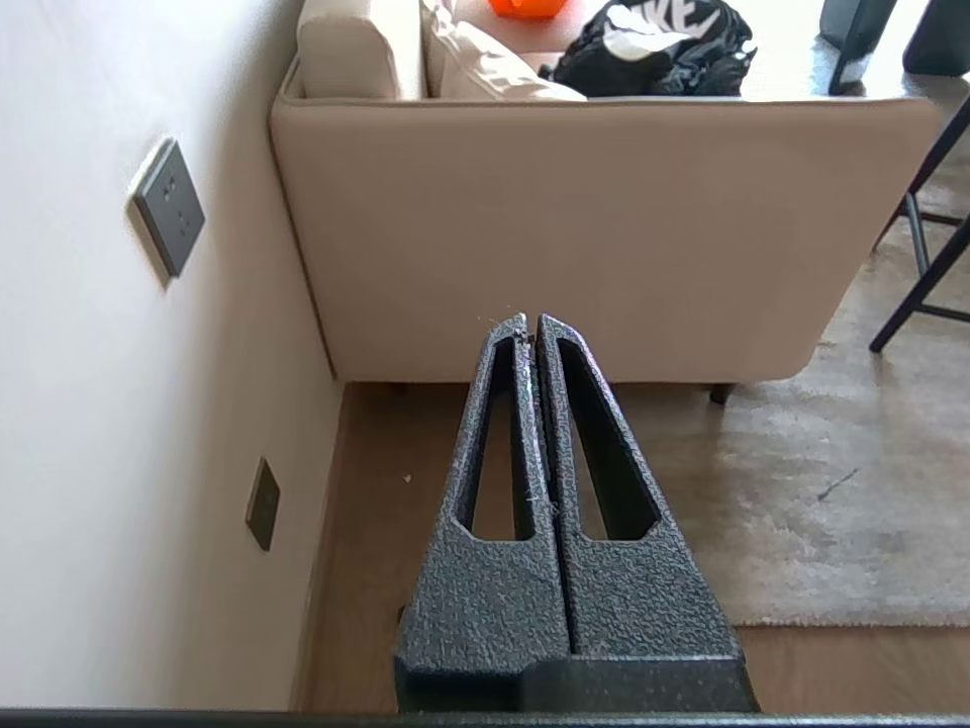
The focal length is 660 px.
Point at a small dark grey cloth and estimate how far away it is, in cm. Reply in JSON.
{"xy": [657, 47], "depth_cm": 117.1}
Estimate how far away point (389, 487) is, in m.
1.21
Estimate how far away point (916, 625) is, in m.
1.05
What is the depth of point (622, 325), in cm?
106.4
